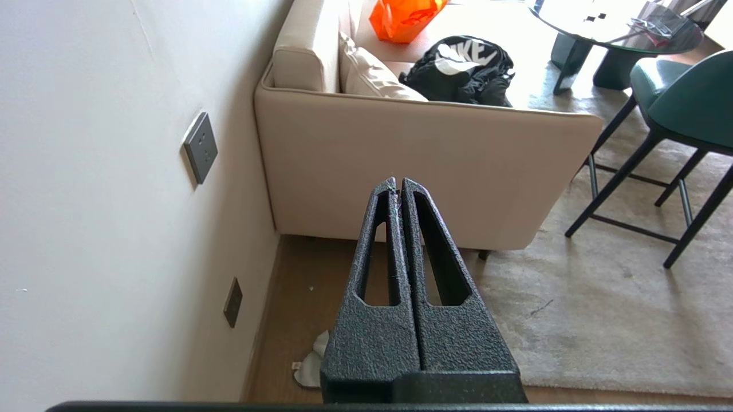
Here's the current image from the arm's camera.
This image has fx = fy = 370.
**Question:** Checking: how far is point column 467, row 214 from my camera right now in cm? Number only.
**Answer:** 112.7

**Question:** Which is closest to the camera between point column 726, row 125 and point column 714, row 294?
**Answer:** point column 726, row 125

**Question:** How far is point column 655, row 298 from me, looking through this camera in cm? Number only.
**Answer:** 134.2

